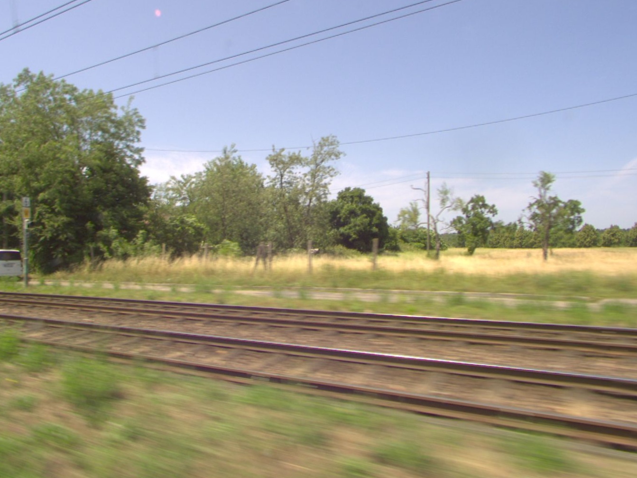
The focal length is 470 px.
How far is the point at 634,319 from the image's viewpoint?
8.98 m

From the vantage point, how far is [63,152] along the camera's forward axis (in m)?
25.4

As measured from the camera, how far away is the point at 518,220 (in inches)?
2112

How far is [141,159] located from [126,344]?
25.5 m

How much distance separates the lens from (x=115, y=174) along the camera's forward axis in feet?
106

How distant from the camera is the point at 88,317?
1021 centimetres

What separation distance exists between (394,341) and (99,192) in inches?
1097

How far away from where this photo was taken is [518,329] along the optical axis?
28.1 ft

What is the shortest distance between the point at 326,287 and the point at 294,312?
26.4 feet

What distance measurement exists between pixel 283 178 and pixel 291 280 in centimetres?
3664

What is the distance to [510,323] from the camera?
30.4 feet

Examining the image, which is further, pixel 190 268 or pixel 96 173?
pixel 96 173

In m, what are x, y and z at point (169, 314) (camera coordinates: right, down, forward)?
(-3.41, 1.65, 10.27)

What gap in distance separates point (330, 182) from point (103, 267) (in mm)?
30197

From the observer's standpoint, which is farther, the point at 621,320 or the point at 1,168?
the point at 1,168

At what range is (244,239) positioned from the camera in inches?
1836

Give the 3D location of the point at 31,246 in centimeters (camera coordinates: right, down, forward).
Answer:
(-1826, 40, 2792)

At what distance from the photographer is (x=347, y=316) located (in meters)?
10.0

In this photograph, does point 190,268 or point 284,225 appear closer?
point 190,268

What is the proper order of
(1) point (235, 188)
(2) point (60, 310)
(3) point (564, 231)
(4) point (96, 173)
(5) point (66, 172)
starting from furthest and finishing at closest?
1. (3) point (564, 231)
2. (1) point (235, 188)
3. (4) point (96, 173)
4. (5) point (66, 172)
5. (2) point (60, 310)

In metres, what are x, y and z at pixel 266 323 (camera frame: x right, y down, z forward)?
(-1.03, 1.59, 9.06)

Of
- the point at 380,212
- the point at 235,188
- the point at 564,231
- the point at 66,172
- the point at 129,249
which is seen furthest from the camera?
the point at 380,212

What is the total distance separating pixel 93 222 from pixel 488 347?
27792 millimetres
